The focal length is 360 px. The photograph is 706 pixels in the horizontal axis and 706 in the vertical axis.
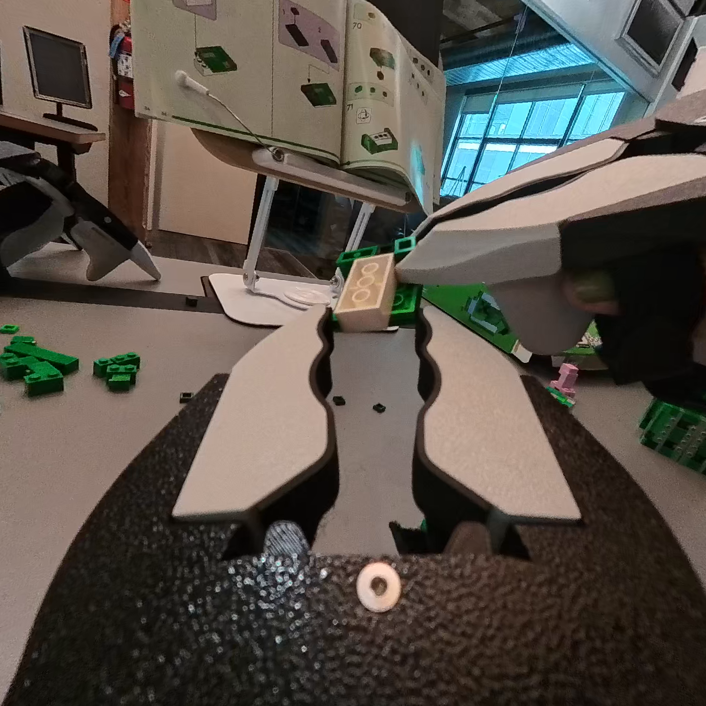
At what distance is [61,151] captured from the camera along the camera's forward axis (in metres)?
1.465

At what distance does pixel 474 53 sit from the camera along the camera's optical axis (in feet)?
14.307

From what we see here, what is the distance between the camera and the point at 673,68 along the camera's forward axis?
3.087 m

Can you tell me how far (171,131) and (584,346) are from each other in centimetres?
369.7

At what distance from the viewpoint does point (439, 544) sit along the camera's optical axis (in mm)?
179

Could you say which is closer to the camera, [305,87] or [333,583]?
[333,583]

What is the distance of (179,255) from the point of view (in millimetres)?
2832

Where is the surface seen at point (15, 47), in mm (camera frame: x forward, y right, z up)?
(2496, -2276, 2077)

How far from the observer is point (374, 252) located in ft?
0.455

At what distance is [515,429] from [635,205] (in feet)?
0.211

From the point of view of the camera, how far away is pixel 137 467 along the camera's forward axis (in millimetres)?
73

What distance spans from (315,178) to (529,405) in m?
0.362

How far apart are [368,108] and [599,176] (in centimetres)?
34.1

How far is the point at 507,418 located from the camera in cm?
8.0

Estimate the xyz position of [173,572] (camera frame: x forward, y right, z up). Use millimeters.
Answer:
(58, -27, -33)

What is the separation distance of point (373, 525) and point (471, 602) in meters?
0.159

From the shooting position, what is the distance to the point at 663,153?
0.378ft

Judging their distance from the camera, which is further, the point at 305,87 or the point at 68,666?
the point at 305,87

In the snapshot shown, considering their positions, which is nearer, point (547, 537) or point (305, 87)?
point (547, 537)

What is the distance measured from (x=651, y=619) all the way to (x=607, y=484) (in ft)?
0.071

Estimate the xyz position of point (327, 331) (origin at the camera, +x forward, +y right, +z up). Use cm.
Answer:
(12.3, -0.8, 0.8)
